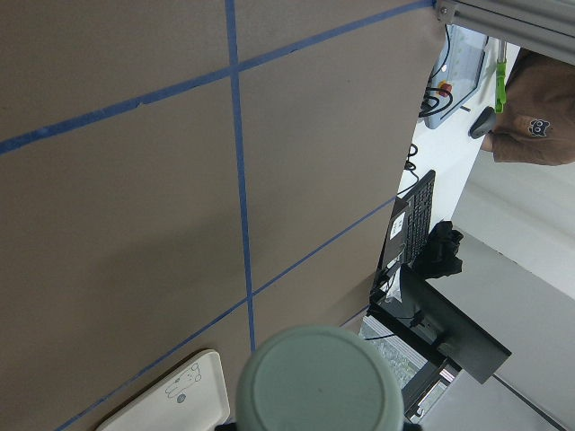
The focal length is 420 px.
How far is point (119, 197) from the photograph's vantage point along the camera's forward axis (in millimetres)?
410

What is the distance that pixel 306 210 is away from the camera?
2.175 feet

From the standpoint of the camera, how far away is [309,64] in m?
0.49

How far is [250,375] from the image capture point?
0.26 metres

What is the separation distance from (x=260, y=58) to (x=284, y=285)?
1.411 ft

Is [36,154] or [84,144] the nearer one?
[36,154]

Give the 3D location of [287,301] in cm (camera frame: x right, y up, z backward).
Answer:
(0.1, -16.1, -79.6)

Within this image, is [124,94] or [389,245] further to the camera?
[389,245]

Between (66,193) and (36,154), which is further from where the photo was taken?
(66,193)

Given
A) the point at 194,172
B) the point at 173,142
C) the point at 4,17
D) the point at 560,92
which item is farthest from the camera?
the point at 560,92

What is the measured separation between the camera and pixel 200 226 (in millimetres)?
513

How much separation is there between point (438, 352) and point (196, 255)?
94.7cm

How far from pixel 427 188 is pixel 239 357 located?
0.77m

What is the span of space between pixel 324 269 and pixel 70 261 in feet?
1.70

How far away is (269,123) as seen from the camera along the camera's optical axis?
498 mm

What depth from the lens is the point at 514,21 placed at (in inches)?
21.60

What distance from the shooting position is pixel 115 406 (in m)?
0.60

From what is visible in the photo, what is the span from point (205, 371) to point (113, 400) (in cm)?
16.7

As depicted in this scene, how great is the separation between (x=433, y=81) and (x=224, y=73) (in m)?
0.61

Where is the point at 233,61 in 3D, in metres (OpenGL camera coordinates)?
(-0.054, 0.155, -0.414)

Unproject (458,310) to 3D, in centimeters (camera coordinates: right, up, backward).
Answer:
(41.8, -22.7, -101.9)

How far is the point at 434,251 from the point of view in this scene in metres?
1.57

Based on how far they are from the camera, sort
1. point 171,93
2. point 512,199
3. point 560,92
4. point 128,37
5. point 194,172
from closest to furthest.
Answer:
point 128,37
point 171,93
point 194,172
point 560,92
point 512,199
